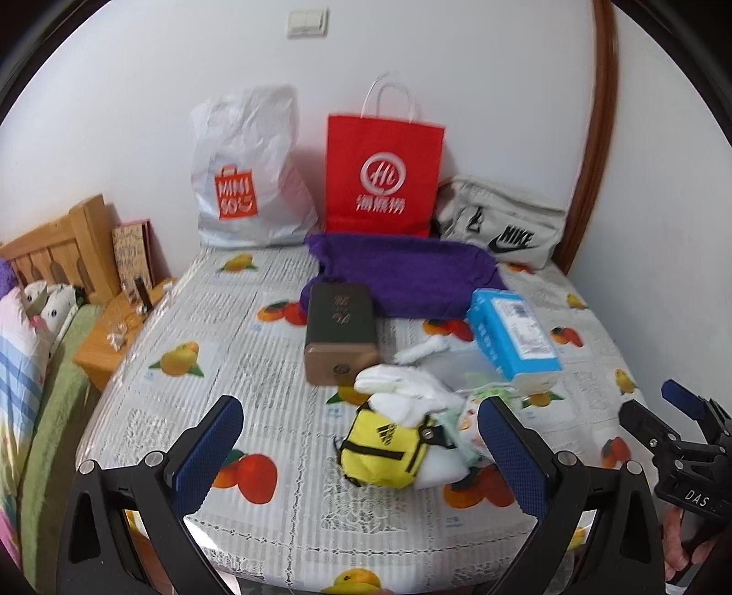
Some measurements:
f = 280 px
Report the vector from the camera to the blue tissue pack as three numbers in millimeters, with axes x right, y down, z forward. [196, 22, 329]
What are the camera-frame x, y, z coordinates of the small yellow pouch, in millimeters? The axes are x right, y down, z forward. [20, 123, 240]
